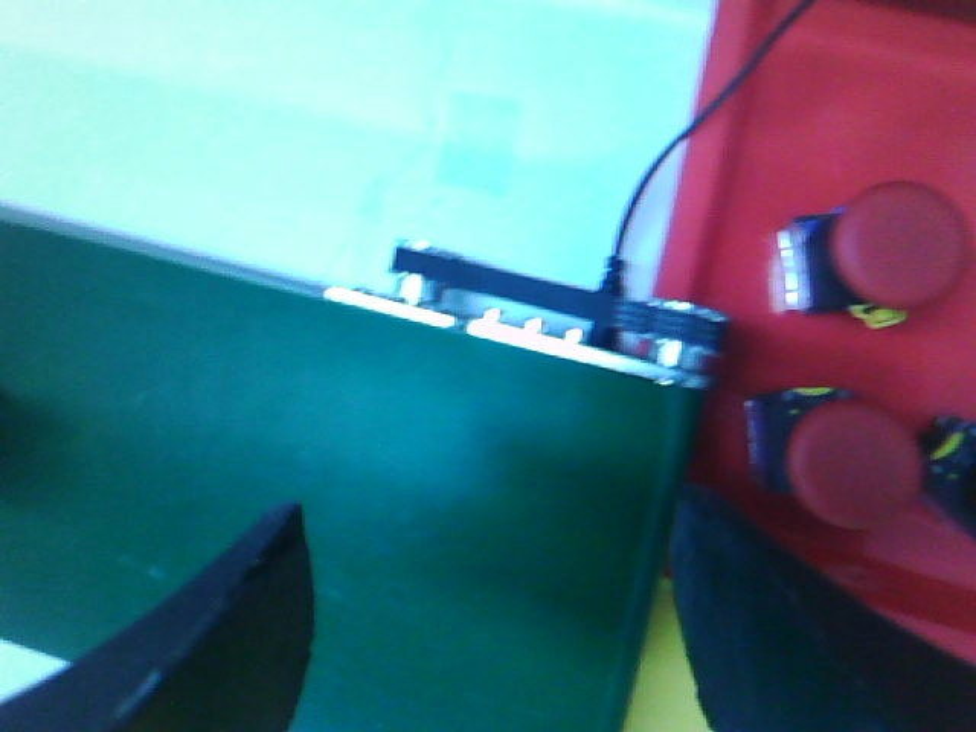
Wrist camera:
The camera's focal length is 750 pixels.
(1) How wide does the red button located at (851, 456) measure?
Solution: Approx. 3.9 cm.
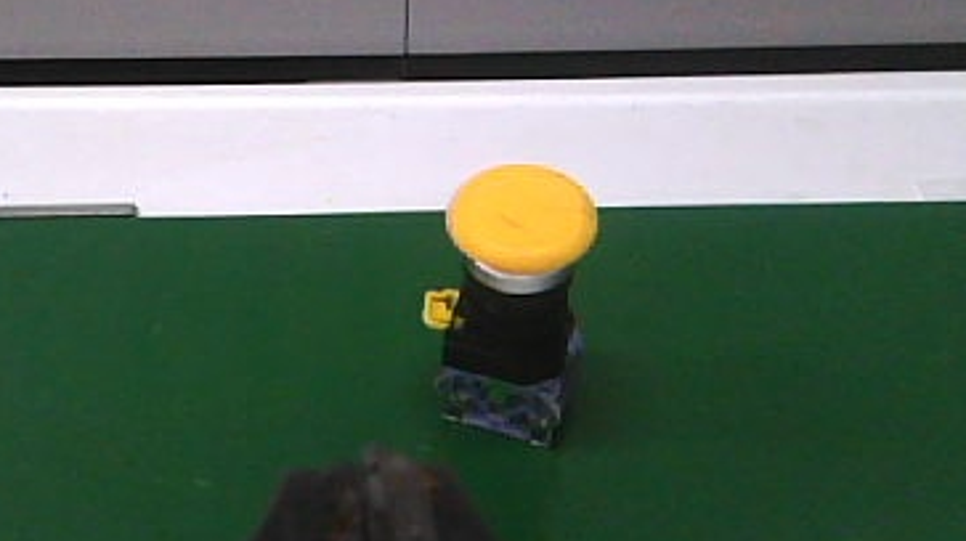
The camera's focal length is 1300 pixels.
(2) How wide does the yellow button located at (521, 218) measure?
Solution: Approx. 3.7 cm.
